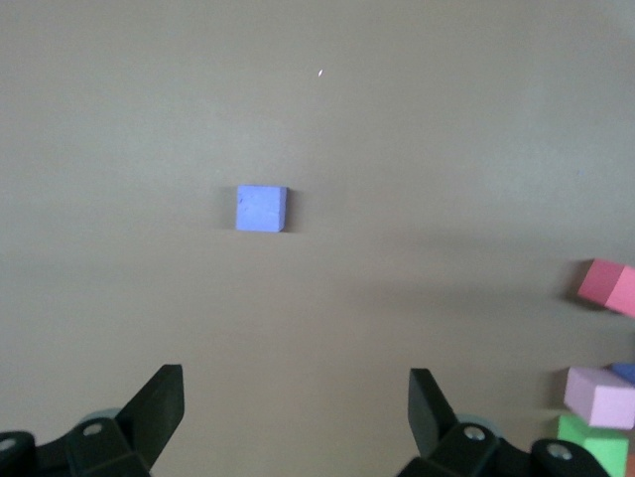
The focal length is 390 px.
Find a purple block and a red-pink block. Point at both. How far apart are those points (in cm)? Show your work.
Purple block: at (598, 395), depth ≈ 54.1 cm
Red-pink block: at (609, 282), depth ≈ 52.4 cm
Gap across the image ≈ 16.1 cm
Depth gap = 54.1 - 52.4 = 1.7 cm
Total distance = √(gap across the image² + depth gap²) = √(16.1² + 1.7²) = 16.2 cm
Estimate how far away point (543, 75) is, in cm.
54.1
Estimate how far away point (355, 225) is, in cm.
58.0
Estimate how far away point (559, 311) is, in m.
0.587
